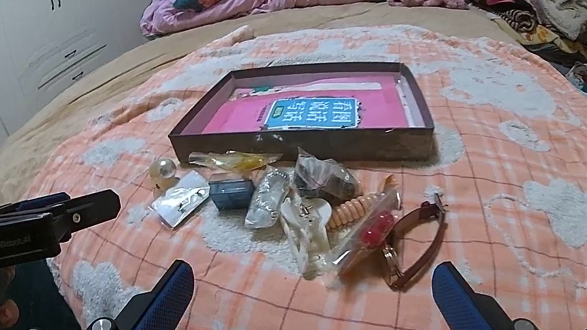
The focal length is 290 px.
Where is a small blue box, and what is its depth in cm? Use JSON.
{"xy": [231, 192], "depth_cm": 26.6}
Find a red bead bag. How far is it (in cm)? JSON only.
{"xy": [371, 235], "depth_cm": 20.8}
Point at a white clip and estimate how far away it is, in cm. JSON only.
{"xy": [309, 228], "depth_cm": 22.3}
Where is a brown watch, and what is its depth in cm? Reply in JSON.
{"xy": [417, 247], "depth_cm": 22.5}
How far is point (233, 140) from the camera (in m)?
0.311
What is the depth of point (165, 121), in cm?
45.2
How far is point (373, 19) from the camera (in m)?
0.972
